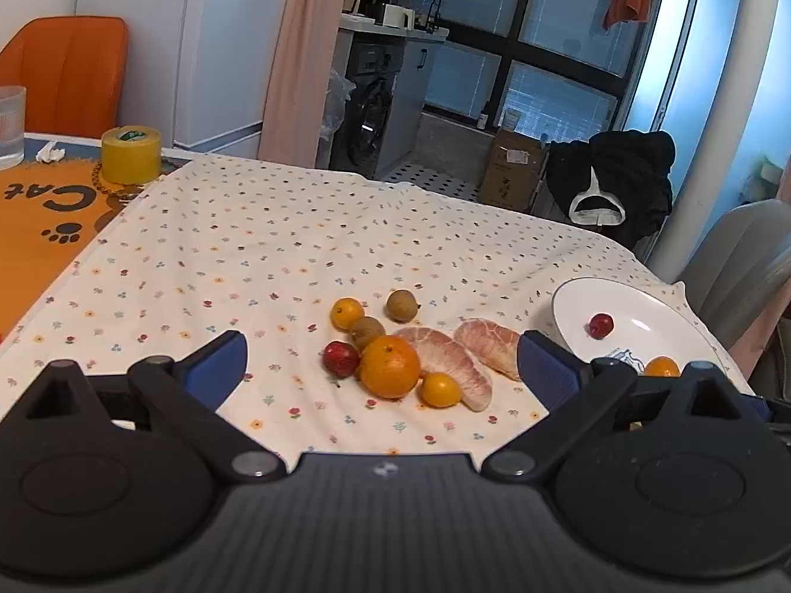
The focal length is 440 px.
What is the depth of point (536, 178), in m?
2.511
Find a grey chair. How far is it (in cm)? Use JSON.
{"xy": [753, 262], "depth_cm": 89.0}
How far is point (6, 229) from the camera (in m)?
0.325
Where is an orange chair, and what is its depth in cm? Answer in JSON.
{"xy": [61, 72], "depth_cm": 83.6}
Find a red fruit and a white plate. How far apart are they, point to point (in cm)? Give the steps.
Red fruit: at (340, 358), depth ≈ 28.6 cm
White plate: at (642, 326), depth ≈ 40.9 cm
Offset in the image plane ≈ 30.9 cm
Depth offset = 40.9 - 28.6 = 12.3 cm
Straight-line distance = sqrt(offset in the image plane^2 + depth offset^2) = sqrt(30.9^2 + 12.3^2) = 33.3 cm
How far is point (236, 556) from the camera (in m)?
0.039
